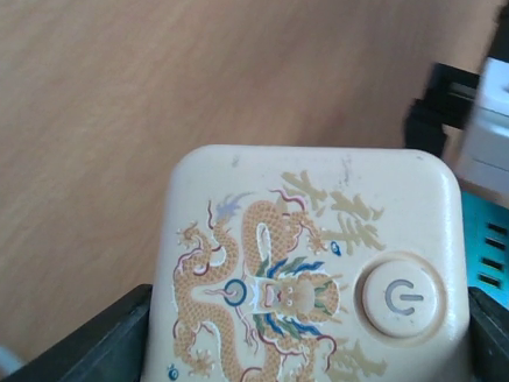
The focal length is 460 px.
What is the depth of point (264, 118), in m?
0.313
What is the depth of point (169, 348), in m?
0.076
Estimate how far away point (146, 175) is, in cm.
28.2
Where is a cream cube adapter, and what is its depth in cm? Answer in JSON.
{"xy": [310, 304], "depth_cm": 7.7}
